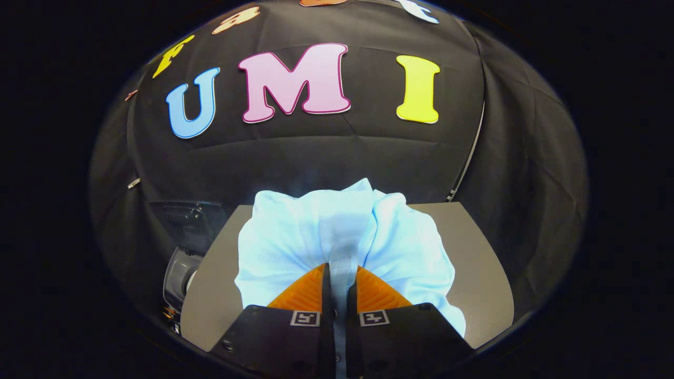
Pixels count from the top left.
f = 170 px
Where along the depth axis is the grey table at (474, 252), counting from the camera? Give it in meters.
0.169 meters from the camera.
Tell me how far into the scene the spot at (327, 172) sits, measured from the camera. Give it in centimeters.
Somewhere near 59.6 centimeters.
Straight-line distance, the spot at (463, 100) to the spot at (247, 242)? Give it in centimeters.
They're about 76.2 centimeters apart.
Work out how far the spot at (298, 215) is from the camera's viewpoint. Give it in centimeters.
Around 17.7 centimeters.
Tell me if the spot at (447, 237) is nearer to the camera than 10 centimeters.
No
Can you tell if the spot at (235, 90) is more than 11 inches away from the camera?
Yes
